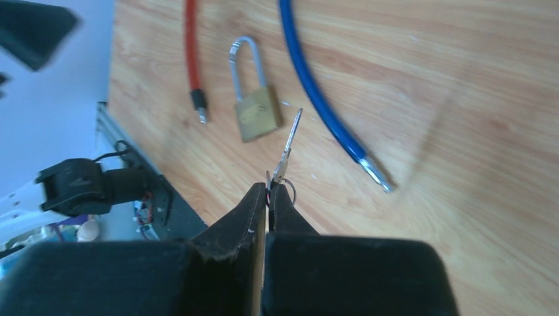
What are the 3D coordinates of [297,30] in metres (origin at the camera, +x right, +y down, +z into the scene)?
(0.020, -0.121, 0.270)

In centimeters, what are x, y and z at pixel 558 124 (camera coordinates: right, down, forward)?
(15.6, -1.8, 15.5)

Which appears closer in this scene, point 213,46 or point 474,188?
point 474,188

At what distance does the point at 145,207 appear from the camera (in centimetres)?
54.8

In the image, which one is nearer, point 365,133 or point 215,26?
point 365,133

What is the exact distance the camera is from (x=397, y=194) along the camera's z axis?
21.9 centimetres

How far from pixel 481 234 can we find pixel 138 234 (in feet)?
1.934

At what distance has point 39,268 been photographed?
3.2cm

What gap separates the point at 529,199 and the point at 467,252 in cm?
5.1

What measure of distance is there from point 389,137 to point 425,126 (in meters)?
0.027

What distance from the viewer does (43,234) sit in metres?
0.875

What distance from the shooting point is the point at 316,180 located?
0.887ft

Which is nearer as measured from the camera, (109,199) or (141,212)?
(109,199)

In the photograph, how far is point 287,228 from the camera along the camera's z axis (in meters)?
0.086

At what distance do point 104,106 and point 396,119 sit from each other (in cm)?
70.0

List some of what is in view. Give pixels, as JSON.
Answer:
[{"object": "small silver key", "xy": [288, 146]}]

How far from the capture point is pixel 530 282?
0.553 ft

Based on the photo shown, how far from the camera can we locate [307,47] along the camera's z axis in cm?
26.4
